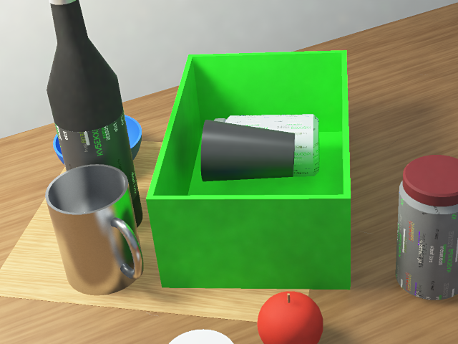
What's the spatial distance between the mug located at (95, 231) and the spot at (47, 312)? They're about 0.110 m apart.
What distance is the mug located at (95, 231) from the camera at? The mug located at (95, 231) sits about 0.835 m away.
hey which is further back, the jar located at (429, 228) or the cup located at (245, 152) My answer is the cup.
